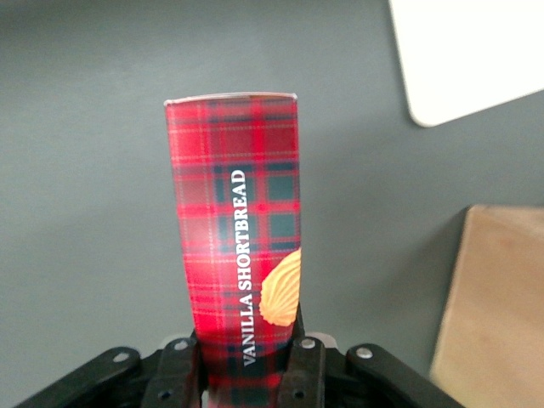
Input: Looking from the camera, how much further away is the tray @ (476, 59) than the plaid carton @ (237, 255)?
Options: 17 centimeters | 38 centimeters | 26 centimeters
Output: 38 centimeters
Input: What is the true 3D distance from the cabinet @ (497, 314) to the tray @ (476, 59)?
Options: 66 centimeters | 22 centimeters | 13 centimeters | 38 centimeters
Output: 38 centimeters
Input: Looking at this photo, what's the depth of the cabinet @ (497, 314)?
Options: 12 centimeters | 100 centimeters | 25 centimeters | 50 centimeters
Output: 50 centimeters
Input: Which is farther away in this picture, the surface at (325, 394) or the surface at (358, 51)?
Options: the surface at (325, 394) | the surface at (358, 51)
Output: the surface at (358, 51)
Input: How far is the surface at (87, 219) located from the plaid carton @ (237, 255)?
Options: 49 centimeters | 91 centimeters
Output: 49 centimeters
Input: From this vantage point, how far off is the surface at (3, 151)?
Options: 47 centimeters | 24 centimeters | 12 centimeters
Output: 47 centimeters
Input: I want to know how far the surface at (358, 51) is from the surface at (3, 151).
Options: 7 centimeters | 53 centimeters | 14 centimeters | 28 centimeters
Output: 53 centimeters
